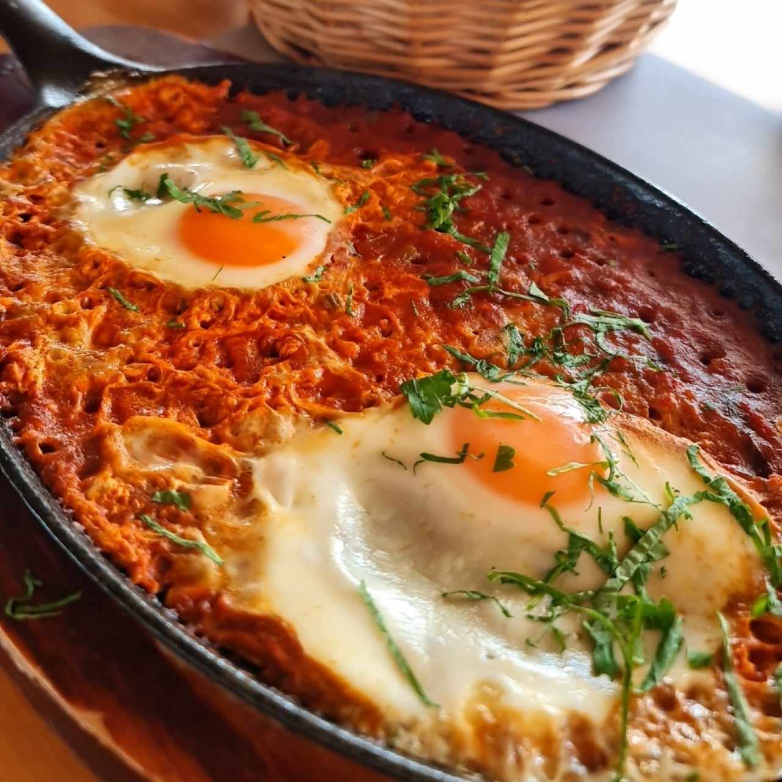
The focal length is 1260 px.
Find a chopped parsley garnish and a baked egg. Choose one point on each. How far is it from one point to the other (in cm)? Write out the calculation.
Chopped parsley garnish: pixel (739, 703), depth ≈ 29.3 cm
Baked egg: pixel (209, 211), depth ≈ 38.4 cm
Difference across the image ≈ 18.6 cm
Depth difference = 38.4 - 29.3 = 9.1 cm
Total distance = sqrt(difference across the image^2 + depth difference^2) = sqrt(18.6^2 + 9.1^2) = 20.7 cm
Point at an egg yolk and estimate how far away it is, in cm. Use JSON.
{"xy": [530, 445], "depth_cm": 33.1}
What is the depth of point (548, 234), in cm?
40.4
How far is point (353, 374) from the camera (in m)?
0.349
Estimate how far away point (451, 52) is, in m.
0.466
